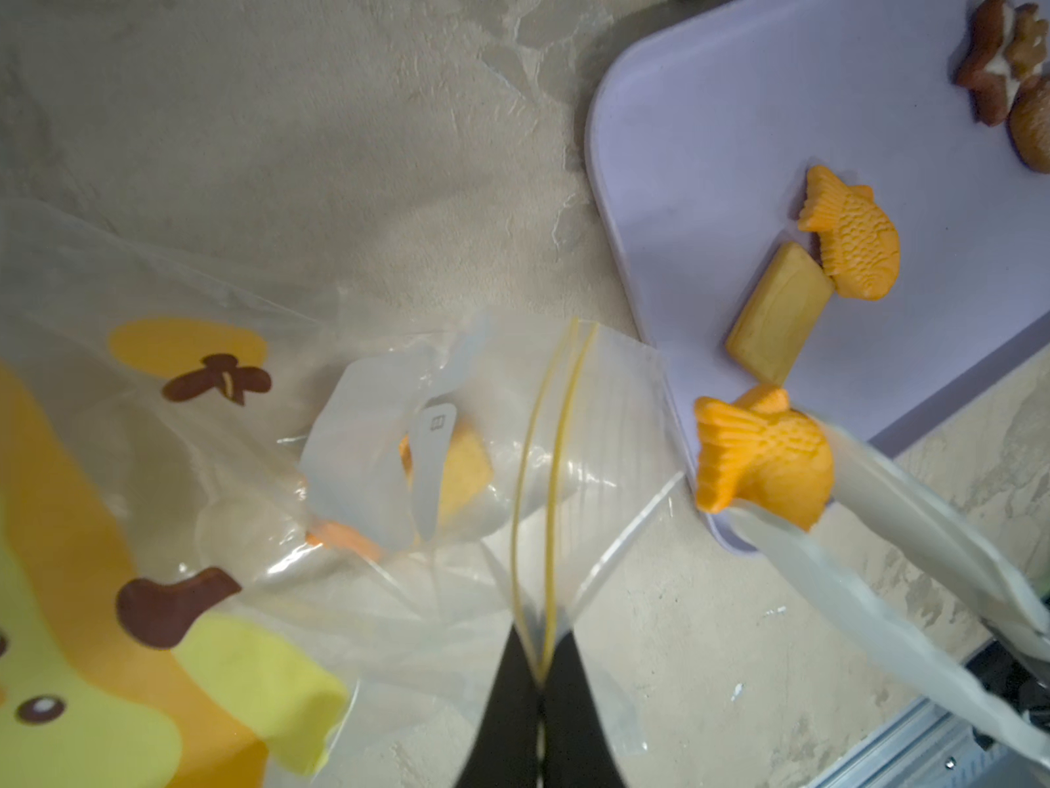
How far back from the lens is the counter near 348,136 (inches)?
Around 5.7 inches.
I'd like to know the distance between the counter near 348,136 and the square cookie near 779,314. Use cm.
Around 18.7 centimetres.
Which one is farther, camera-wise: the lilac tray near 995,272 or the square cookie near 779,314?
The lilac tray.
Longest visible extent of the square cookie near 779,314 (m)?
Around 0.056 metres.
